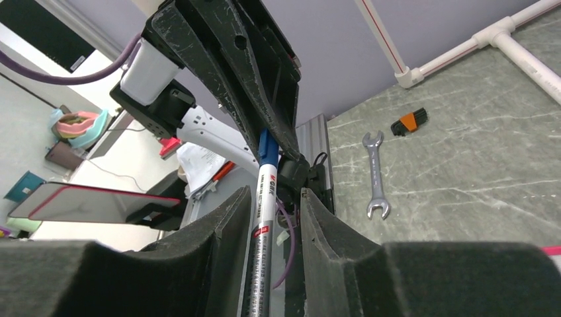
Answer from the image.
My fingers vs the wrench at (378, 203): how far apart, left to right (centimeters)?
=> Right: 18.0 cm
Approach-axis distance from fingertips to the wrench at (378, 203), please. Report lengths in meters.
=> 0.200 m
